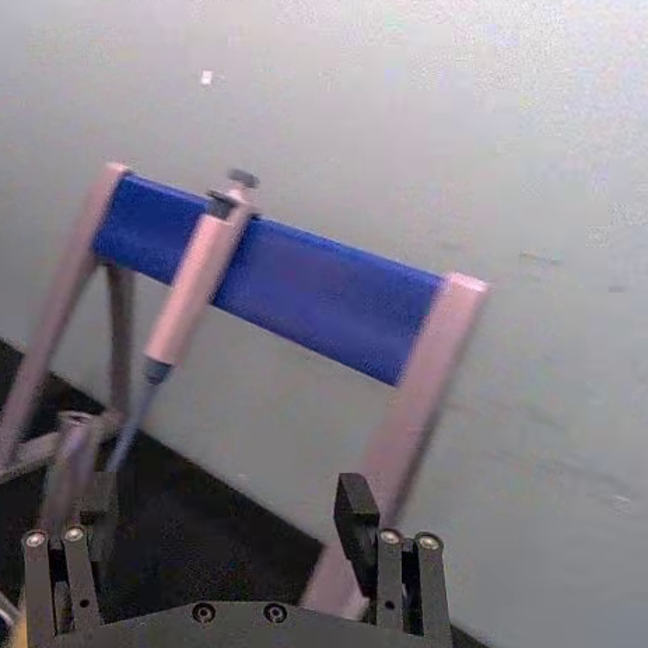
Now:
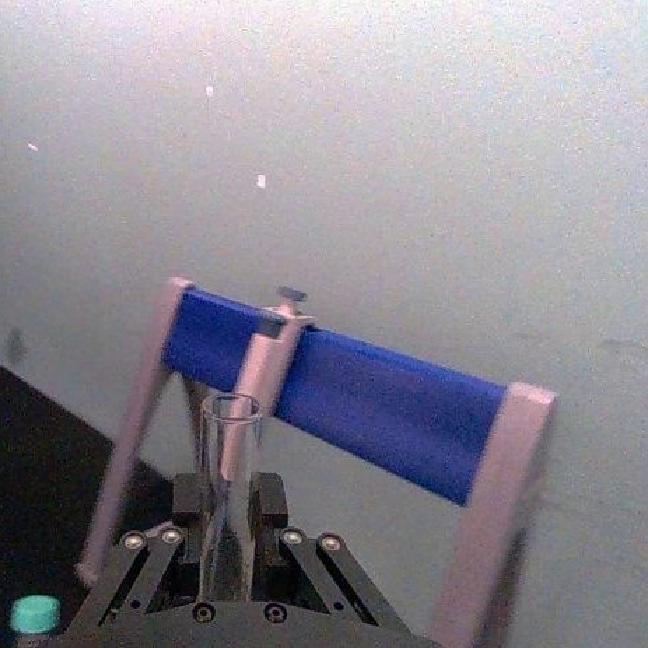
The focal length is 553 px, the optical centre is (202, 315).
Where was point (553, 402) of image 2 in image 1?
[486, 290]
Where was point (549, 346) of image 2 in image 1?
[468, 257]
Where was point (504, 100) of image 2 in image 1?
[460, 12]
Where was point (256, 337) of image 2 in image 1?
[205, 218]
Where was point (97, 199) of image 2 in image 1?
[16, 83]
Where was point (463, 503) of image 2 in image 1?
[393, 383]
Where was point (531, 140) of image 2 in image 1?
[479, 56]
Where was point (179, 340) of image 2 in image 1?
[112, 227]
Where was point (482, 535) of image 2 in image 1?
[408, 410]
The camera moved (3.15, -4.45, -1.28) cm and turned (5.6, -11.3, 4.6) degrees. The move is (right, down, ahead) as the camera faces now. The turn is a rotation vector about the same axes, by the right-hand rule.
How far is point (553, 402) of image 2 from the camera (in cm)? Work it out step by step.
In image 1: (486, 290)
Lens distortion: small
Without the rotation = (486, 290) rotated by (-5.6, 11.3, -4.6) degrees = (640, 314)
Shift in y = 314 - 402 = -88 px
Pixels from centre = 314 - 315 = -1 px
Depth = (focal length × move down - pixels from centre × move ahead) / shift = (553 × (-4.45) - (-1) × (-1.28)) / (-88) = (-2460.85 - 1.28) / (-88) = -2462.13 / (-88) = 28.0 cm
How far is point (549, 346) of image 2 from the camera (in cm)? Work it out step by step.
In image 1: (468, 257)
Lens distortion: small
Without the rotation = (468, 257) rotated by (-5.6, 11.3, -4.6) degrees = (611, 279)
Shift in y = 279 - 346 = -67 px
Pixels from centre = 279 - 315 = -36 px
Depth = (focal length × move down - pixels from centre × move ahead) / shift = (553 × (-4.45) - (-36) × (-1.28)) / (-67) = (-2460.85 - 46.08) / (-67) = -2506.93 / (-67) = 37.4 cm
